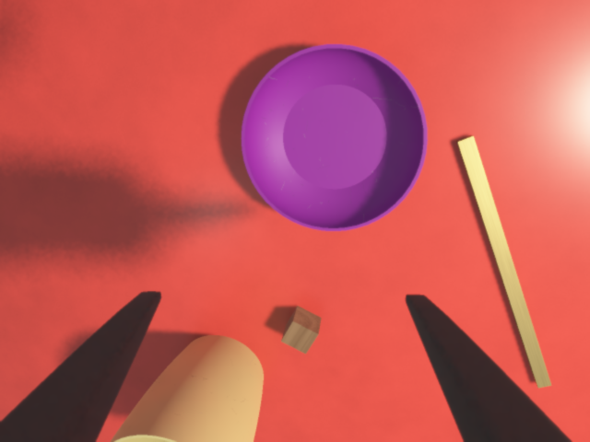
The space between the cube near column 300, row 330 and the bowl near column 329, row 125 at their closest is 7.1 centimetres.
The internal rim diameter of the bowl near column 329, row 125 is 9.5 centimetres.
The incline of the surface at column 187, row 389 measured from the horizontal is 87°.
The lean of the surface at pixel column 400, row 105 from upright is 45°.
